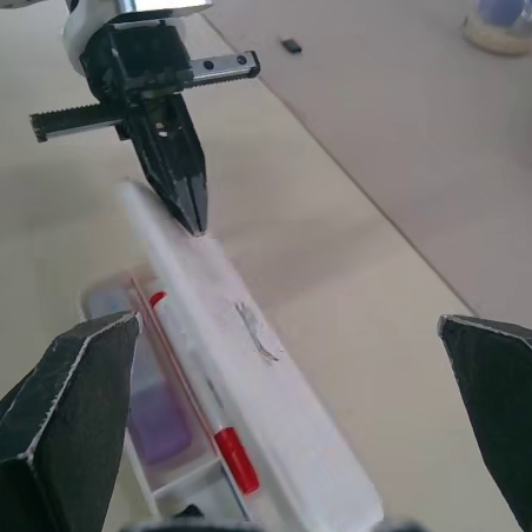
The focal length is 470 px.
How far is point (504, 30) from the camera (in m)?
0.507
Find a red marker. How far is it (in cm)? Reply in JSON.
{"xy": [234, 457], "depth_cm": 22.7}
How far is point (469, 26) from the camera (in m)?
0.531
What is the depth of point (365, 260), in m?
0.327
